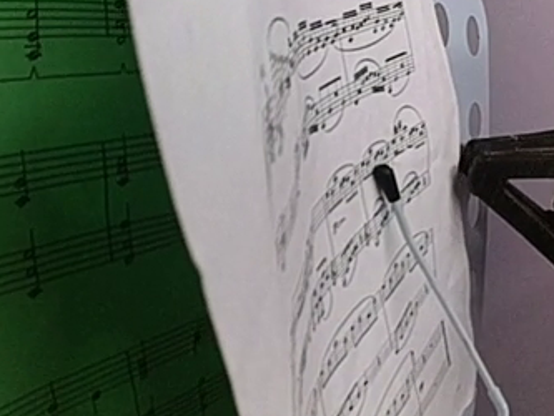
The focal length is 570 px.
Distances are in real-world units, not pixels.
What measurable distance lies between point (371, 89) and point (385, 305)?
73 millimetres

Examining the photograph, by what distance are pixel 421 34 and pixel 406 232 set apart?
0.243ft

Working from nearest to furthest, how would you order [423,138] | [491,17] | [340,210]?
[340,210] → [423,138] → [491,17]

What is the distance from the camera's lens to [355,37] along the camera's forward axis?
0.16 meters

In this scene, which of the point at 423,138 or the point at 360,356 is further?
the point at 423,138

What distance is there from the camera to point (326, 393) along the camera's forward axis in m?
0.16

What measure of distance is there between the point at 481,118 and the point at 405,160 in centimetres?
10.2

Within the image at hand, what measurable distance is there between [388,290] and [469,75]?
0.12 m

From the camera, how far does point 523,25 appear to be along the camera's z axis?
2.033ft

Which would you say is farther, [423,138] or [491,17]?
[491,17]

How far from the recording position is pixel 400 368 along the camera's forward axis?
208 mm

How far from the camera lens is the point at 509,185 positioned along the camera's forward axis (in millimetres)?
237

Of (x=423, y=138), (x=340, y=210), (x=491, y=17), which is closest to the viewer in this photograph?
(x=340, y=210)

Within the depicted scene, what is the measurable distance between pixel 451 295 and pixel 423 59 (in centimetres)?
10.7

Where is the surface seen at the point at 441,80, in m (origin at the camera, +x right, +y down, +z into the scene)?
(0.068, -0.052, 0.224)

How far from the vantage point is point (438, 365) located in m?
0.24

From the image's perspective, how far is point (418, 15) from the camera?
19.9 cm

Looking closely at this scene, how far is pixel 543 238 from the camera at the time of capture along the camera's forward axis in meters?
0.23

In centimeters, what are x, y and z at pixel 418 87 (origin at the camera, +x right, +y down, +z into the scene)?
(5.2, -4.4, 20.2)

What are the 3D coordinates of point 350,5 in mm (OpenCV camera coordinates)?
(21, -58, 155)

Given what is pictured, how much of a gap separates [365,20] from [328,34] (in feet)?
0.09

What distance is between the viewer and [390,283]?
0.632ft
